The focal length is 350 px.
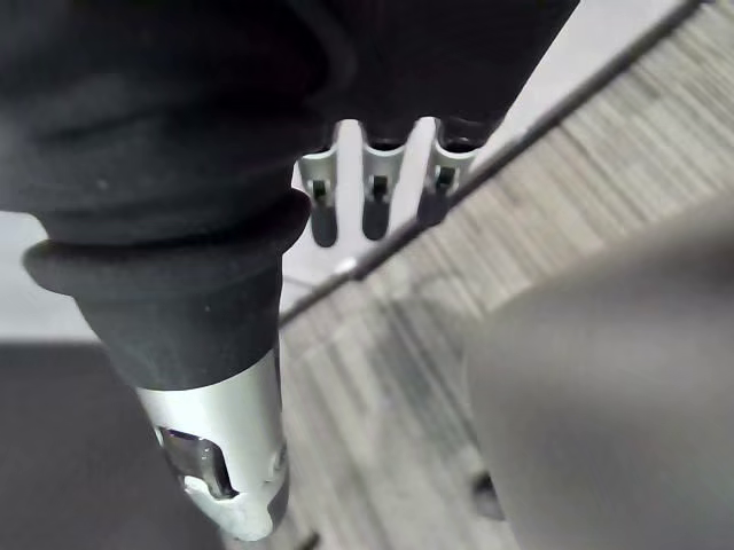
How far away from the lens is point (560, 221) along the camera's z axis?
0.522m

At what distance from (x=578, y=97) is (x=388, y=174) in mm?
542

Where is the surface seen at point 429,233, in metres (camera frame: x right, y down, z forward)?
(0.125, -0.098, 0.605)

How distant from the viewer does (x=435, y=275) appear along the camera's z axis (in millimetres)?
602

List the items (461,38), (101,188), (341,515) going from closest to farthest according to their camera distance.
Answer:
(101,188), (461,38), (341,515)

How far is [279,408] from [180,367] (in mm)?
34

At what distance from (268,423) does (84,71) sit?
0.075 meters

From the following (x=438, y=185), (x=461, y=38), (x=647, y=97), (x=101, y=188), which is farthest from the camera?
(x=647, y=97)

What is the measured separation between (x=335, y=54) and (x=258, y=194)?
3.5 cm

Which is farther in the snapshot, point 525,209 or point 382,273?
point 382,273

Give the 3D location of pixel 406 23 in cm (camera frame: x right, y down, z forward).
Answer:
(1.0, -5.5, 7.1)

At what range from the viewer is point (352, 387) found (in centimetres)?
64.8

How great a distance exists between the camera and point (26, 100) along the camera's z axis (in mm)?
40

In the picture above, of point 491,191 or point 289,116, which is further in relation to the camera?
point 491,191

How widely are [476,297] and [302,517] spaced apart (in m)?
0.529

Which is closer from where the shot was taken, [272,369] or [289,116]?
[289,116]

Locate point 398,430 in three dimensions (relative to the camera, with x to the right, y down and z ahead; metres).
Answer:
(0.071, 0.246, 0.602)

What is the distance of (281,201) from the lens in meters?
0.067

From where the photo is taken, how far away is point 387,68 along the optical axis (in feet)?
0.268

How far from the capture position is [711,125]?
45.7 cm

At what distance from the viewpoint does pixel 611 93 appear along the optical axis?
50.8 cm

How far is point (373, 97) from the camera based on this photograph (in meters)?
0.091

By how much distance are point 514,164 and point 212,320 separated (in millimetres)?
601
